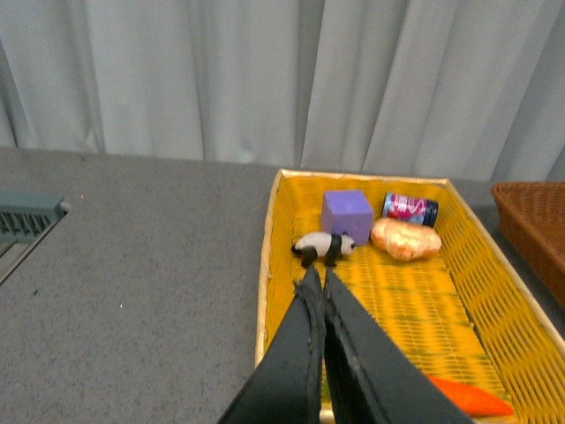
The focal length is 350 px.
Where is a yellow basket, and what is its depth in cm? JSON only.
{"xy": [460, 313], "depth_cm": 42.9}
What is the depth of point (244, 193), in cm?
63.4
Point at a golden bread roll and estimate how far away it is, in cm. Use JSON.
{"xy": [407, 240], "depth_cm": 46.7}
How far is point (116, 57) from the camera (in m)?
0.614
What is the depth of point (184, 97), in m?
0.644
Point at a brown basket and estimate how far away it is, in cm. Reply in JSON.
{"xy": [531, 207], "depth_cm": 58.9}
